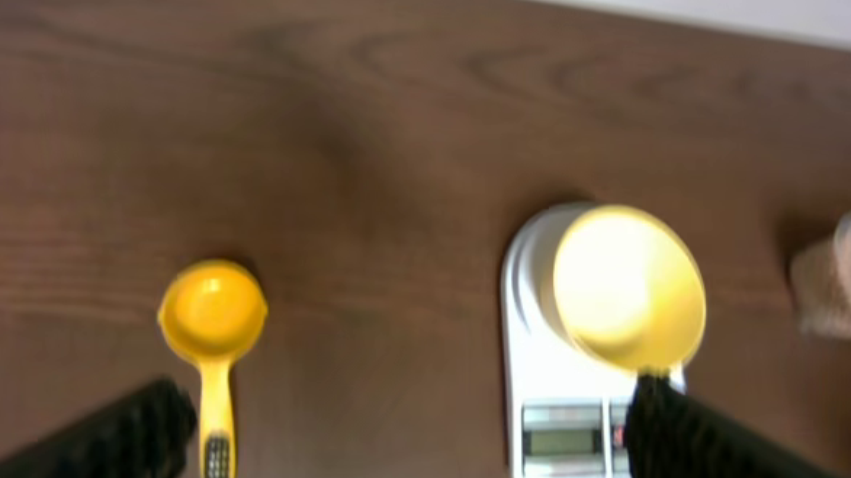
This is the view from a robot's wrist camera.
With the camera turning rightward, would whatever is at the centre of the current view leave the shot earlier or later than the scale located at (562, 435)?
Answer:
earlier
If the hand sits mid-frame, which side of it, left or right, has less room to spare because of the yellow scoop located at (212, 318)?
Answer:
left
